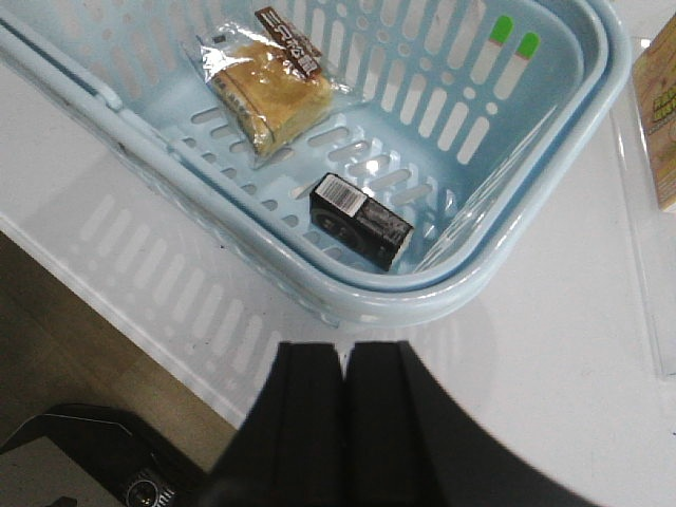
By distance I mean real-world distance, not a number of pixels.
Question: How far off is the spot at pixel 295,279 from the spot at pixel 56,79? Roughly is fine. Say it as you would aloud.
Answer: Fourteen centimetres

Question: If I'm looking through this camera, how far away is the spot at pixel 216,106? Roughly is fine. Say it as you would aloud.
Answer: Forty-five centimetres

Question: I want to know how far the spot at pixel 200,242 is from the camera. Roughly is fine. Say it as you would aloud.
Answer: Forty-one centimetres

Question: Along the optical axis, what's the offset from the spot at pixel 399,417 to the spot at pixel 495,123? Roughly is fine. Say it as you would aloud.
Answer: Twenty-eight centimetres

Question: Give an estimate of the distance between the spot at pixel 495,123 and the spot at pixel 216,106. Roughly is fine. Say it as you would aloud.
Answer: Twenty-three centimetres

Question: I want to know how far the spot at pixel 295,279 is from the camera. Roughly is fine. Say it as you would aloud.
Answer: Twenty-one centimetres

